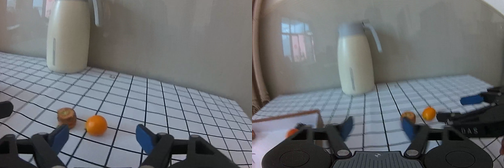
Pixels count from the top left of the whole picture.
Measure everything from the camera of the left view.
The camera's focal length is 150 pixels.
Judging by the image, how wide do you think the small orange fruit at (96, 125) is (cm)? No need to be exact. Approximately 4 centimeters.
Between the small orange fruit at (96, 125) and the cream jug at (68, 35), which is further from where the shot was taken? The cream jug.
